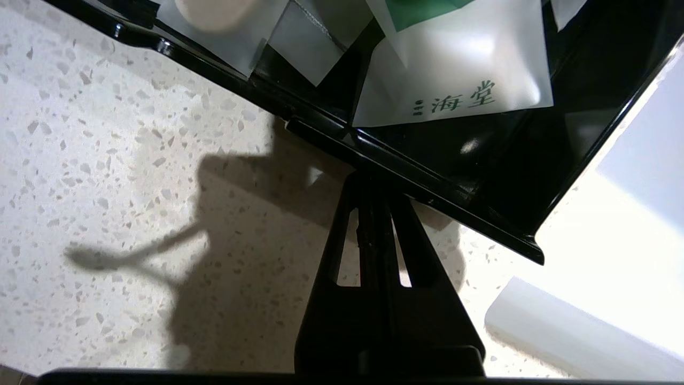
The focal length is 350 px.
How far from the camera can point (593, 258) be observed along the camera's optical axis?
1.011ft

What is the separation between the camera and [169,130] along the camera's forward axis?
145mm

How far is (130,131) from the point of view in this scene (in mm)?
144

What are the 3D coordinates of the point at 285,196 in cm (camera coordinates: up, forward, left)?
(-0.1, 15.5, 2.5)

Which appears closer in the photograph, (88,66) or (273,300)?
(88,66)

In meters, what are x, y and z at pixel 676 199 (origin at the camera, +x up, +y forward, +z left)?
(-0.004, 0.303, -0.297)

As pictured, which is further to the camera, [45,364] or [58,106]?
[45,364]

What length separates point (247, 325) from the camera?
0.567ft

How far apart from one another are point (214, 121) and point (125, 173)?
0.046 m

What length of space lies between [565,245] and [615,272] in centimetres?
6.8

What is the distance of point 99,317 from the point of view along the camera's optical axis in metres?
0.169

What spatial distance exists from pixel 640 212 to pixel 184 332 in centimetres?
37.8

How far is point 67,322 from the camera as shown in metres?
0.169

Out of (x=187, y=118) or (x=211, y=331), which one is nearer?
(x=187, y=118)

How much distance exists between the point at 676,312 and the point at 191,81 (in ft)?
1.552

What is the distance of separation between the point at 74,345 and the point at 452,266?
0.630 feet

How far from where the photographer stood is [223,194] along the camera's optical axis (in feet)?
0.504

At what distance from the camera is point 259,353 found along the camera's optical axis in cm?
17.8

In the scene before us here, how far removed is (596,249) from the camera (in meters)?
0.310

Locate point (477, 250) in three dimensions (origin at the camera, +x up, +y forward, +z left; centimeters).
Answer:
(-2.7, 16.6, -6.6)

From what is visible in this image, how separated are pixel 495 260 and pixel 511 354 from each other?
0.057m
